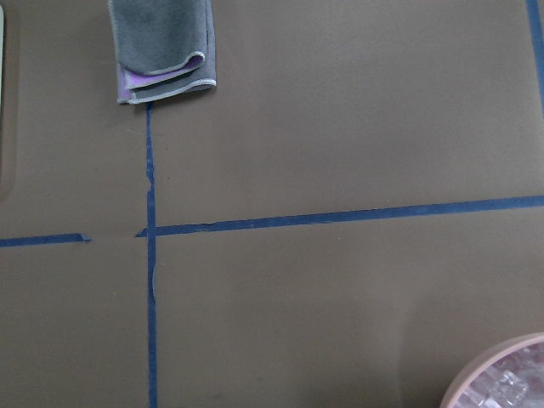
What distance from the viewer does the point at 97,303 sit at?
1.426 ft

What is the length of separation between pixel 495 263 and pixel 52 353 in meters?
0.472

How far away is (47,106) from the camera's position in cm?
47.7

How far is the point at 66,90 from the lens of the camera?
47.4 centimetres

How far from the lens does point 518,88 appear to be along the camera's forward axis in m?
0.373

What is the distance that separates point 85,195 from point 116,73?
148 mm

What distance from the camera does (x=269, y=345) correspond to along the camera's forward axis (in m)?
0.392

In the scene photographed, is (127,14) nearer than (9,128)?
Yes

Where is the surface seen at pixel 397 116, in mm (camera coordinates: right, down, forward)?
(124, -87, 393)

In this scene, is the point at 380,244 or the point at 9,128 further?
the point at 9,128

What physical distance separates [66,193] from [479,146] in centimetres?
44.7

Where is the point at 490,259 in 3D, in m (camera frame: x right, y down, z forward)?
(0.200, 0.052, 0.361)

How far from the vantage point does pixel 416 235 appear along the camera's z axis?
377 millimetres

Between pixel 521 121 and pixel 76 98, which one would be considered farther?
pixel 76 98

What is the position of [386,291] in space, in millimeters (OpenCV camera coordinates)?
(108, 86, 376)

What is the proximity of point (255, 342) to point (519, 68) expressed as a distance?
37.1 cm

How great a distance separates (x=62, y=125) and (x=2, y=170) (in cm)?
9.7

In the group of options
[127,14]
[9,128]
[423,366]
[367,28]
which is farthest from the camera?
[9,128]

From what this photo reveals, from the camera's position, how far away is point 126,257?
43.4 cm

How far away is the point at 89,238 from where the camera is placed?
0.445 meters

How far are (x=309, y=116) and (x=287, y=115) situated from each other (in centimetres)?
2.4

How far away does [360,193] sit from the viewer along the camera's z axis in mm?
392

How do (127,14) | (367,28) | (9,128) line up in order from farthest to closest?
(9,128) > (127,14) > (367,28)
